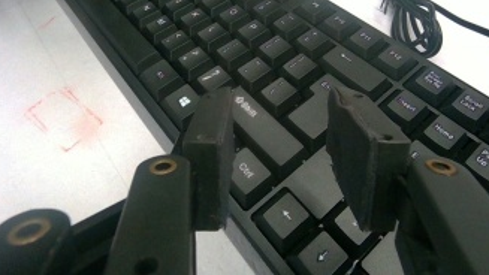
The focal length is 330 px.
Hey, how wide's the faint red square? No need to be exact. Close to 1 inch.
